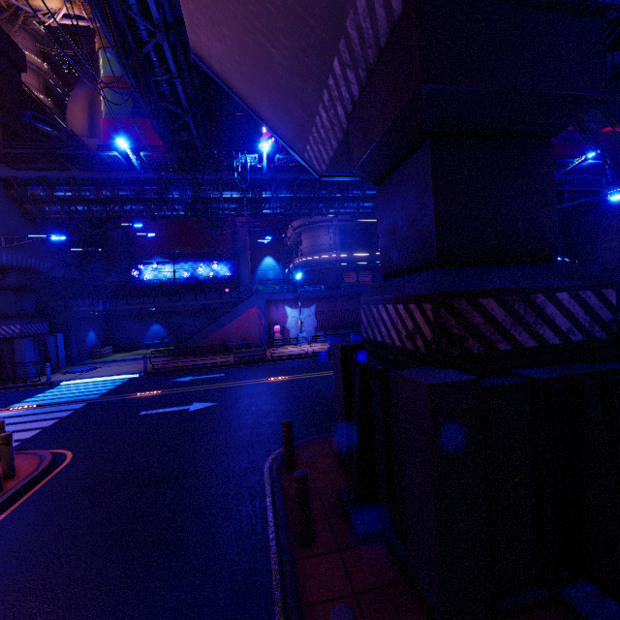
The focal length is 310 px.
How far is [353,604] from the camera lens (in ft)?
12.2

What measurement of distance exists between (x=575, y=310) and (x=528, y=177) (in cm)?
211

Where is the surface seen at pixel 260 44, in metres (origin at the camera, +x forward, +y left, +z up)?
(6.52, 1.05, 5.59)

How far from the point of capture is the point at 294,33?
5.69 m

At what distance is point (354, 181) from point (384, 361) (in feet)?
66.5

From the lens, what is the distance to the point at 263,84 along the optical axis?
757 cm

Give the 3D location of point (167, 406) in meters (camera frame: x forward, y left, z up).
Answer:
(12.74, 5.87, -3.96)

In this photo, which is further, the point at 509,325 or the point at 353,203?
the point at 353,203

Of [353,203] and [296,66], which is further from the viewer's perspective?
[353,203]

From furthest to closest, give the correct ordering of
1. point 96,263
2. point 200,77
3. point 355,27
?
point 96,263 > point 200,77 > point 355,27

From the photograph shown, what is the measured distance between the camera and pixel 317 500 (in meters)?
5.71

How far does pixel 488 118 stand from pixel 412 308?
9.49 ft

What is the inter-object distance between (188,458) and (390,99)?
8980 mm

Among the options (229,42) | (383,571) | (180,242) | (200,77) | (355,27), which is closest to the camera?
(383,571)

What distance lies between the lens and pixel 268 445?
8.55 m

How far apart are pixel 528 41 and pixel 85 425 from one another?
49.7ft

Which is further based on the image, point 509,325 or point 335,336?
point 335,336

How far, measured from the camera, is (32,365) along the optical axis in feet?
65.1

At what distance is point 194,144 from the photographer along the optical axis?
2011cm

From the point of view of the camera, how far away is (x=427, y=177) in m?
4.56

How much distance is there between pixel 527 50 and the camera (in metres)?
4.16

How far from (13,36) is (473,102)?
60.5m

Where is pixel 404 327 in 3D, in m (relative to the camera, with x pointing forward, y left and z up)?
(4.75, -1.45, -0.27)
